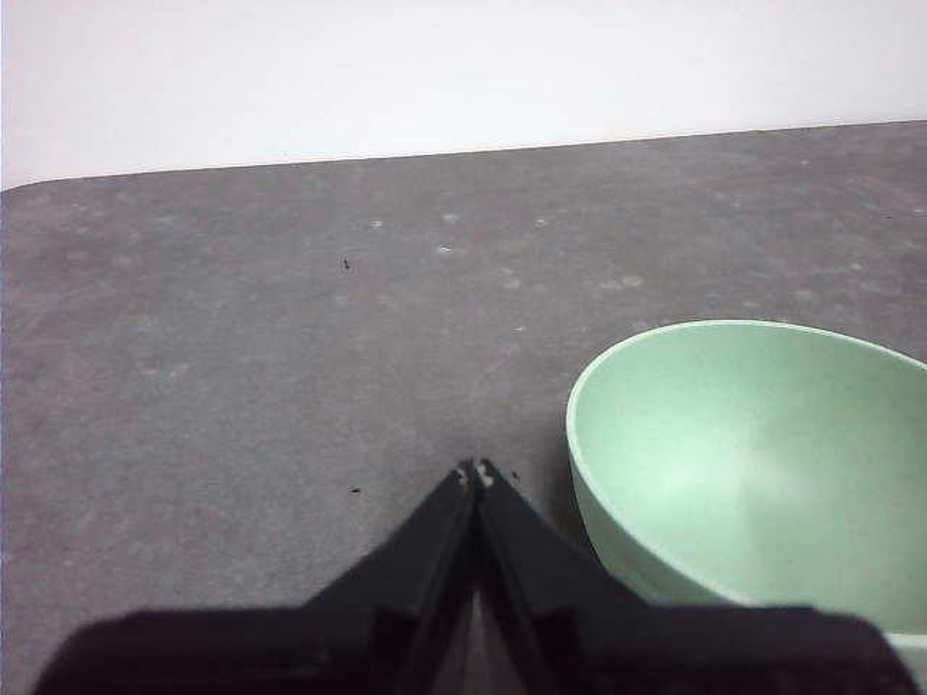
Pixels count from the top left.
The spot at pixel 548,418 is 0 in above the table.
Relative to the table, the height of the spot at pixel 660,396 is 2 in.
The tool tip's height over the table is 5 in.
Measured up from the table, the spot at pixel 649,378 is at 2 in.
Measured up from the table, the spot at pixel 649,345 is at 3 in.
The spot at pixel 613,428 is 2 in above the table.
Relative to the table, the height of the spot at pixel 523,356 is 0 in.
